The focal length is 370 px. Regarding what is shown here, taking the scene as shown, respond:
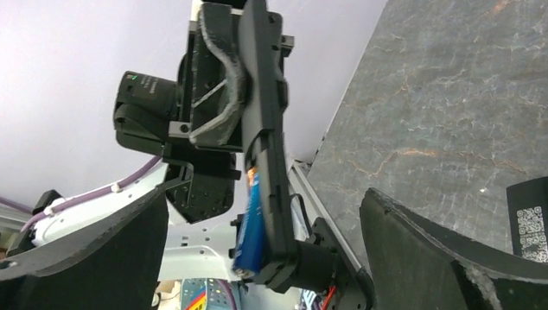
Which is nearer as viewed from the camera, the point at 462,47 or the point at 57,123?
the point at 462,47

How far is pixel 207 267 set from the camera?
18.03 inches

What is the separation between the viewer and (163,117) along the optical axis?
32.5cm

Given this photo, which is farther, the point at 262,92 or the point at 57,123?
the point at 57,123

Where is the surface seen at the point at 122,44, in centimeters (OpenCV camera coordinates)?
(-26.6, -19.4, 64.8)

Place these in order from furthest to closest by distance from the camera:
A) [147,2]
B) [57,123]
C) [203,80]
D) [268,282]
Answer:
[57,123] > [147,2] > [203,80] > [268,282]

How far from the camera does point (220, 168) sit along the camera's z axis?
14.56 inches

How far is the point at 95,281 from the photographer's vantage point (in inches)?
3.29

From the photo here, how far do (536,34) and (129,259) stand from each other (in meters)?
0.39

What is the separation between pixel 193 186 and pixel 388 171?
0.842 feet

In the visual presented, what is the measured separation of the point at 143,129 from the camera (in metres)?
0.32

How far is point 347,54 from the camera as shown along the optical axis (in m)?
0.73

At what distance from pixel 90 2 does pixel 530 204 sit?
26.32 inches

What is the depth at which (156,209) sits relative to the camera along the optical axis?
130 mm

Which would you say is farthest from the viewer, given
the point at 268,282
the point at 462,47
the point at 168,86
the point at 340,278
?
the point at 340,278

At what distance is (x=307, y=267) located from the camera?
0.48 metres

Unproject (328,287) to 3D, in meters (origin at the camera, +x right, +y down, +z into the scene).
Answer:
(0.073, 0.177, 0.498)

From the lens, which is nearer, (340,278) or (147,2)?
(340,278)

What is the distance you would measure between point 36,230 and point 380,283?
425 mm

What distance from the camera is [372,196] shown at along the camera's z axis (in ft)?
0.44

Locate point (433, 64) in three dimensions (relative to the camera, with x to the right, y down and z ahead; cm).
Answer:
(19.9, -11.3, 46.6)

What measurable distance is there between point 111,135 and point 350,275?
1.642ft

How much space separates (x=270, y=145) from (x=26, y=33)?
65.2 centimetres
